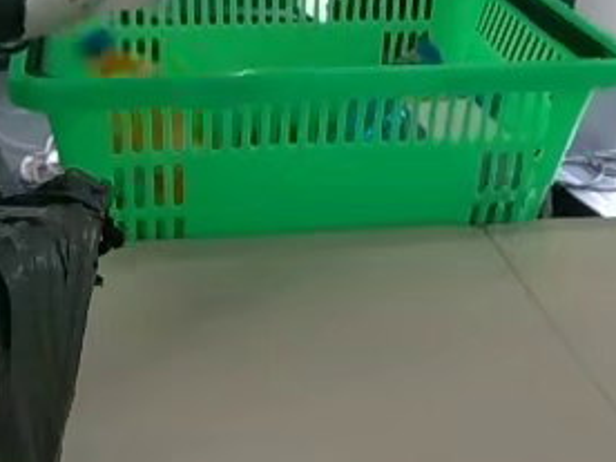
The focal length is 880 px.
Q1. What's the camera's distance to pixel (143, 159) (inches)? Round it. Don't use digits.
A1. Twenty-one inches.

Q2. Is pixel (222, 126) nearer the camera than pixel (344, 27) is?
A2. Yep.

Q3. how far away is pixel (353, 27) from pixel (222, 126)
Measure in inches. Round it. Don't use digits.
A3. Twelve inches.

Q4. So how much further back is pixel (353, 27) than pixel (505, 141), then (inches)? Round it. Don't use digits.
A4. Eight inches.

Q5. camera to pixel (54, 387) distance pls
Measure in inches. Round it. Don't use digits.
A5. Three inches.

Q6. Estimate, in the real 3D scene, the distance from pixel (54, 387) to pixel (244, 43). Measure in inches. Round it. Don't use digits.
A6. Twenty-nine inches.

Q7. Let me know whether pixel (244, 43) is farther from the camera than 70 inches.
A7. Nope.

